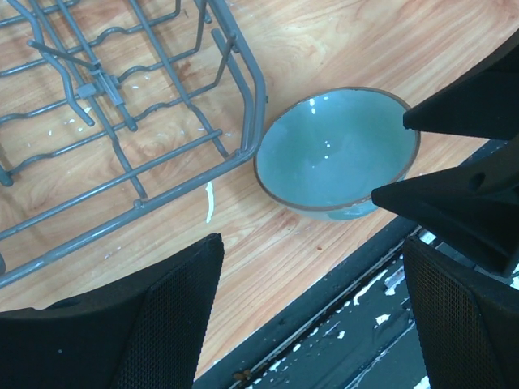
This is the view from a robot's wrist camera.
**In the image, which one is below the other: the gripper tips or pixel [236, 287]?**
pixel [236, 287]

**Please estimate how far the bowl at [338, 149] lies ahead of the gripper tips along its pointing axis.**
about 127 mm

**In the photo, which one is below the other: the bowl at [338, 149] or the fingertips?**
the fingertips

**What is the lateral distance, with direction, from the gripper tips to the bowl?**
19 mm to the right

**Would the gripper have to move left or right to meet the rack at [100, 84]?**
left

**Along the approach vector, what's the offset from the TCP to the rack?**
about 129 mm

